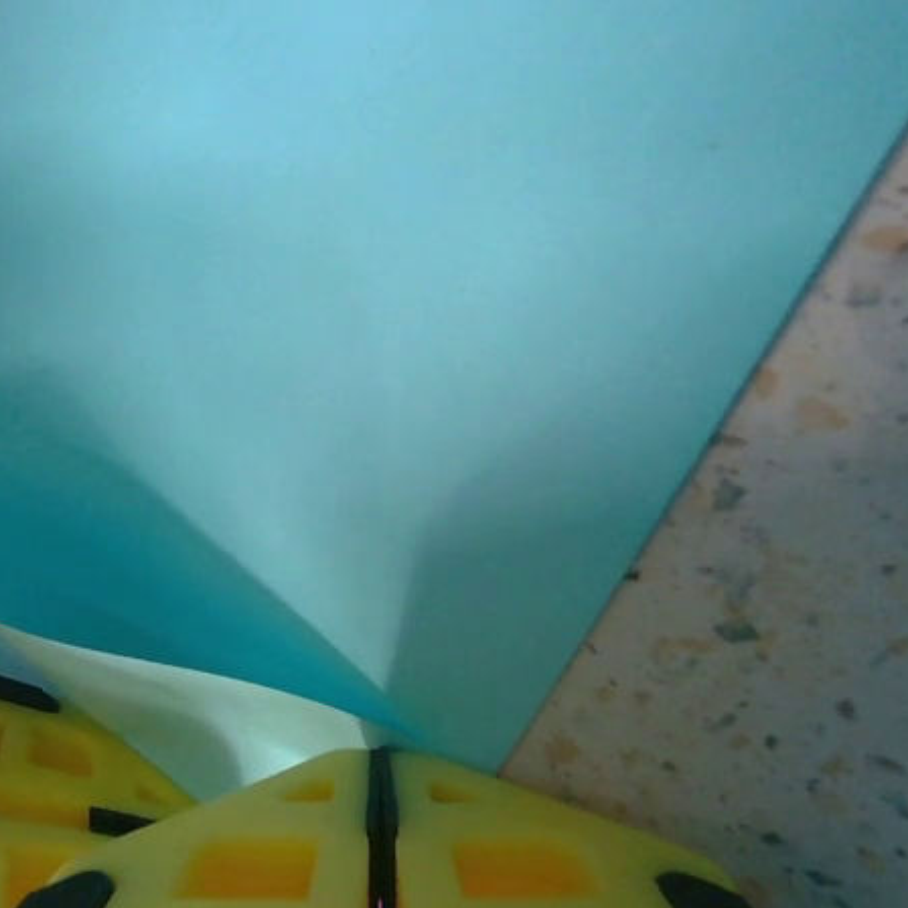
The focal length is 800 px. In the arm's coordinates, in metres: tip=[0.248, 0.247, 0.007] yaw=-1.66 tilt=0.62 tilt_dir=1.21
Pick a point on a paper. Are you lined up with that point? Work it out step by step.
Paper: pixel (388, 305)
Where the gripper would land, going straight down: (388, 782)
Gap right in the image ≈ 0.001 m
Gap up in the image ≈ 0.055 m
Image right, in the arm's axes = (cos(yaw), sin(yaw)) = (cos(-1.66), sin(-1.66)) = (-0.089, -0.996)
Image up, in the arm's axes = (-sin(yaw), cos(yaw)) = (0.996, -0.089)
Move = gap right × image right + gap up × image up = 0.001 × (-0.089, -0.996) + 0.055 × (0.996, -0.089) = (0.055, -0.006) m
Goal = tip + move = (0.248, 0.247) + (0.055, -0.006) = (0.303, 0.241) m
Distance to move = √(0.055² + (-0.006)²) = 0.055 m
Lined up (within 0.02 m)? 0.055 ≥ 0.02, so no
